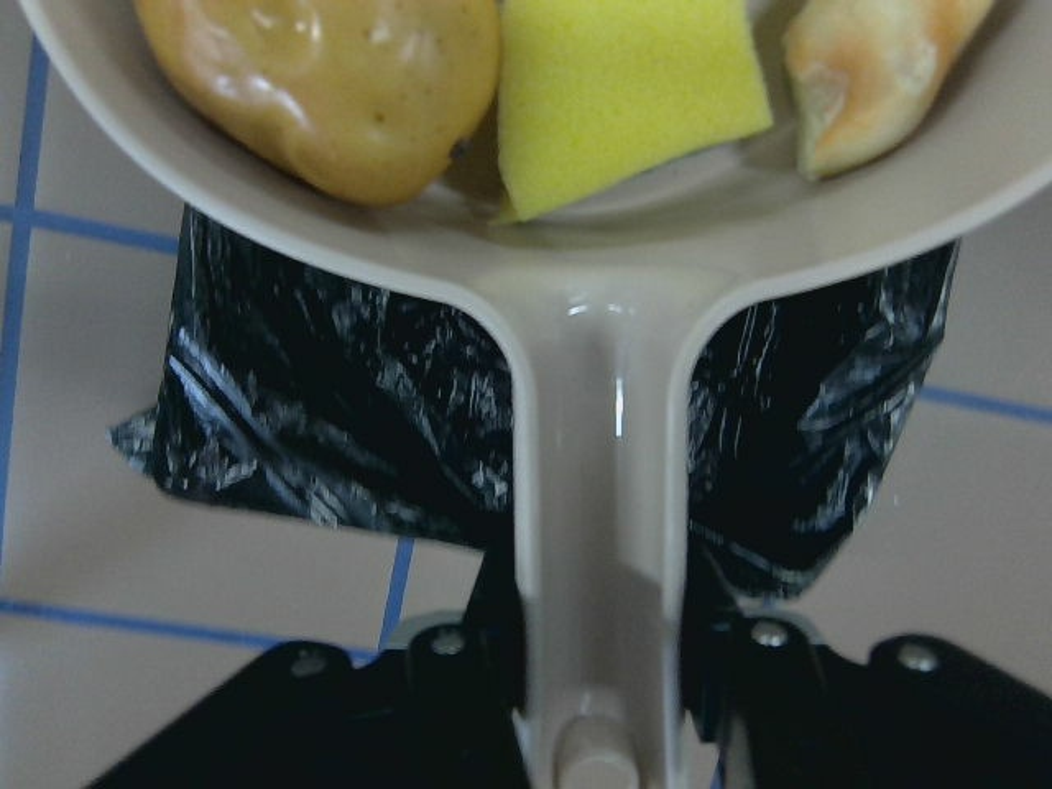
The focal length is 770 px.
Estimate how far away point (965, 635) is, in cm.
48.4
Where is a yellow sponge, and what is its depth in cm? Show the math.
Position in the image: (625, 84)
Endpoints: (498, 110), (770, 110)
Size in the image = 770 - 498 = 272 px
Physical size ≈ 6.0 cm
Distance from the camera = focal length · physical size / size in the image = 770 · 6.0 / 272 = 17.0 cm
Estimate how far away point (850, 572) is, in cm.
47.2
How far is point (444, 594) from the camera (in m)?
0.446
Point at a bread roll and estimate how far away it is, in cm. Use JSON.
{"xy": [872, 74], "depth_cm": 16.2}
